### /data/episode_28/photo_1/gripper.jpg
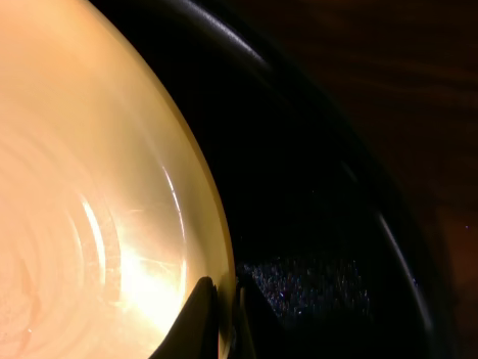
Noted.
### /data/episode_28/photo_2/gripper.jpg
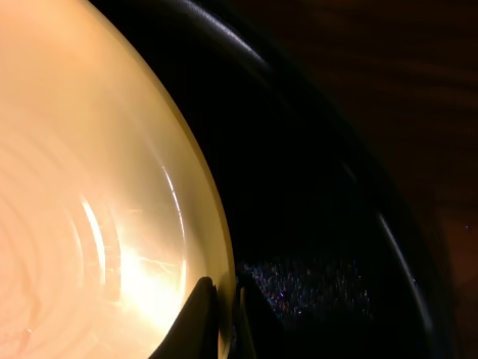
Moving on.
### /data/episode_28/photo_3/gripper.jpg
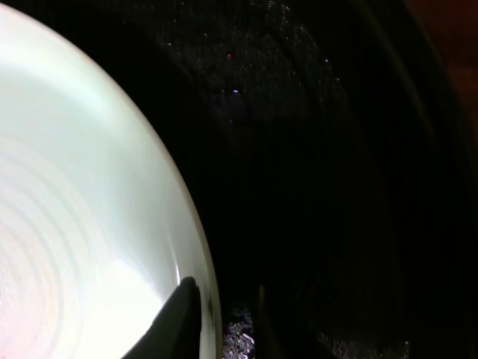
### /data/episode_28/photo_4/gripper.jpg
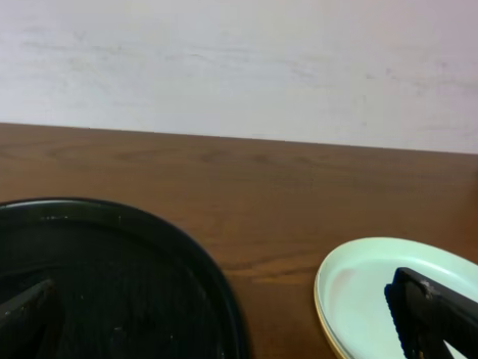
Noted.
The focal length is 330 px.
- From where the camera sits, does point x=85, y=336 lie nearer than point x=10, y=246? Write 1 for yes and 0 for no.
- 1
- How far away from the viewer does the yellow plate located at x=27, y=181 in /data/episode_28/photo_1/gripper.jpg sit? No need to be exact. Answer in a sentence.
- The z-distance from the camera to the yellow plate located at x=27, y=181 in /data/episode_28/photo_1/gripper.jpg is 4 inches.
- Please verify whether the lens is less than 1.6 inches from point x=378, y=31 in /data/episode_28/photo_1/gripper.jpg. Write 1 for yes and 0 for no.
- 0
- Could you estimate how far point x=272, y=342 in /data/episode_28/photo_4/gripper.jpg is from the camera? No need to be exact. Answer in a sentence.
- The z-distance from the camera to point x=272, y=342 in /data/episode_28/photo_4/gripper.jpg is 11 inches.
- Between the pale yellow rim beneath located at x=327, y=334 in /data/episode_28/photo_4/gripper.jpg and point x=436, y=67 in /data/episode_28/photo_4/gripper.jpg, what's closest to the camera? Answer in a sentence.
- In the depth comparison of the pale yellow rim beneath located at x=327, y=334 in /data/episode_28/photo_4/gripper.jpg and point x=436, y=67 in /data/episode_28/photo_4/gripper.jpg, the closer one is the pale yellow rim beneath located at x=327, y=334 in /data/episode_28/photo_4/gripper.jpg.
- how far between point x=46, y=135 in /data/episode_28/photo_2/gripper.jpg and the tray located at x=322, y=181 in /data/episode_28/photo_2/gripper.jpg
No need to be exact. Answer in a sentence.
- The actual distance between point x=46, y=135 in /data/episode_28/photo_2/gripper.jpg and the tray located at x=322, y=181 in /data/episode_28/photo_2/gripper.jpg is close to 3 inches.
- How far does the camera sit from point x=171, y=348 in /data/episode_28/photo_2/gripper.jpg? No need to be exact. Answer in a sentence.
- The z-distance from the camera to point x=171, y=348 in /data/episode_28/photo_2/gripper.jpg is 2 inches.
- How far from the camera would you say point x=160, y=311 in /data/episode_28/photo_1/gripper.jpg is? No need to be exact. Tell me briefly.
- From the lens, point x=160, y=311 in /data/episode_28/photo_1/gripper.jpg is about 4 inches away.
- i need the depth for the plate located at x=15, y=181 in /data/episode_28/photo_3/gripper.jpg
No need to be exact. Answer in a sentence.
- From where the picture was taken, the plate located at x=15, y=181 in /data/episode_28/photo_3/gripper.jpg is about 4 inches away.
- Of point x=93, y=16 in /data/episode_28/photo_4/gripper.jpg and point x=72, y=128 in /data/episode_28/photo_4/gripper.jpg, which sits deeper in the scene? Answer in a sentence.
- For point x=93, y=16 in /data/episode_28/photo_4/gripper.jpg versus point x=72, y=128 in /data/episode_28/photo_4/gripper.jpg, the deeper object is point x=72, y=128 in /data/episode_28/photo_4/gripper.jpg.
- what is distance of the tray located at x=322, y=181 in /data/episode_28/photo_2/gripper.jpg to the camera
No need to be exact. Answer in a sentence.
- The depth of the tray located at x=322, y=181 in /data/episode_28/photo_2/gripper.jpg is 4 inches.
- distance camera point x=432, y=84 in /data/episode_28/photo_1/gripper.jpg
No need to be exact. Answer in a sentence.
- Looking through the camera, point x=432, y=84 in /data/episode_28/photo_1/gripper.jpg is about 4 inches away.
